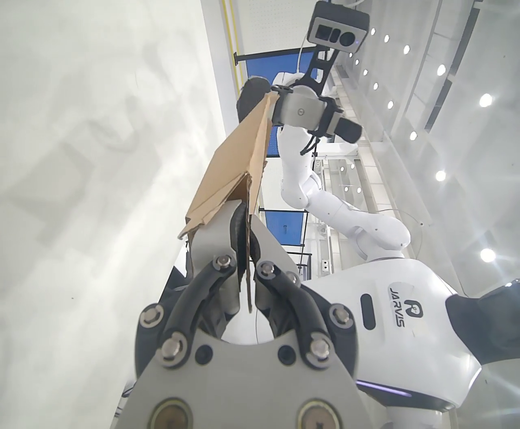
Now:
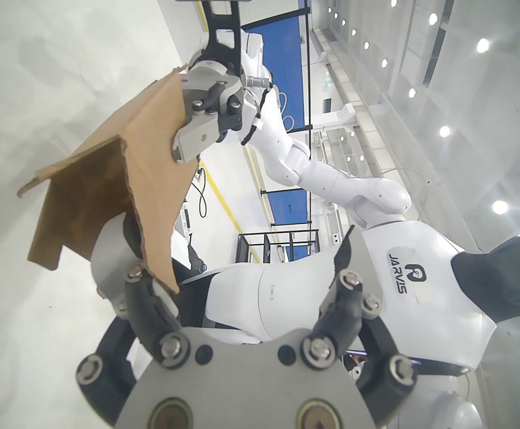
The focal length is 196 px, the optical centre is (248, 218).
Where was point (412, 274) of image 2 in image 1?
[411, 309]
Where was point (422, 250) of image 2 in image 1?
[420, 288]
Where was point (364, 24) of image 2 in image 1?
[375, 67]
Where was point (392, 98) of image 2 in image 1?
[393, 137]
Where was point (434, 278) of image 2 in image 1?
[430, 316]
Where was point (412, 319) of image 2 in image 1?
[407, 352]
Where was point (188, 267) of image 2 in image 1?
[183, 275]
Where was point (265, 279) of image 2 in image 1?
hidden
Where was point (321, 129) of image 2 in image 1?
[323, 157]
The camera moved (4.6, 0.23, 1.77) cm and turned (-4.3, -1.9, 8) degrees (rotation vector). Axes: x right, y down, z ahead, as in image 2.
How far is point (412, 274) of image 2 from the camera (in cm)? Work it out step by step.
Match in image 1: (411, 309)
Lens distortion: too large to triangulate
Estimated depth ≈ 32.2 cm
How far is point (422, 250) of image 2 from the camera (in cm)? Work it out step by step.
Match in image 1: (420, 288)
Lens distortion: too large to triangulate
Estimated depth ≈ 34.4 cm
